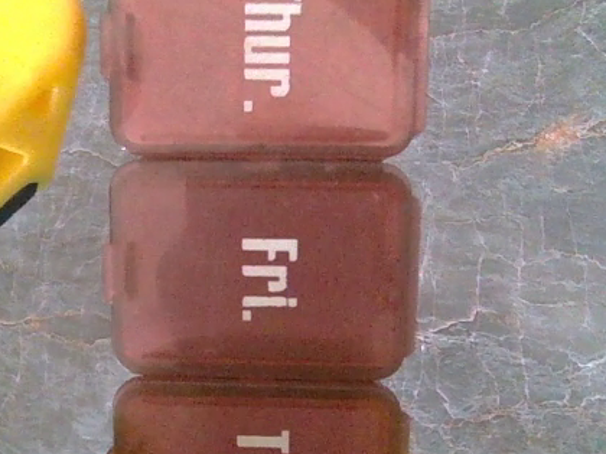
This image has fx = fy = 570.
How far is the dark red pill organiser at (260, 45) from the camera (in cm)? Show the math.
Real size ≈ 4.0 cm
Edge pixels: (101, 47), (426, 47)
Size in the image = 426 − 101 = 325 px
Distance = focal length × real size ÷ size in the image = 570 × 4.0 ÷ 325 = 7.0 cm
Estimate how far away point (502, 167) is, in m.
0.220
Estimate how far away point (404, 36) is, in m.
0.069
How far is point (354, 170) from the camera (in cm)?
7.1
